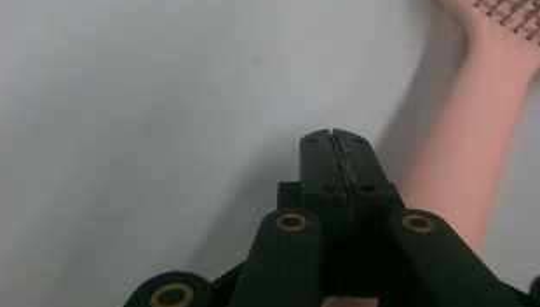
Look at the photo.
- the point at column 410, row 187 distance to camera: 9.4 cm
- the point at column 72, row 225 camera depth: 10.6 cm
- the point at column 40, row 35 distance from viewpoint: 12.0 cm
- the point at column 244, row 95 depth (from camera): 12.0 cm
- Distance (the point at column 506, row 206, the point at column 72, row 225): 12.9 cm
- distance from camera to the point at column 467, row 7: 10.6 cm
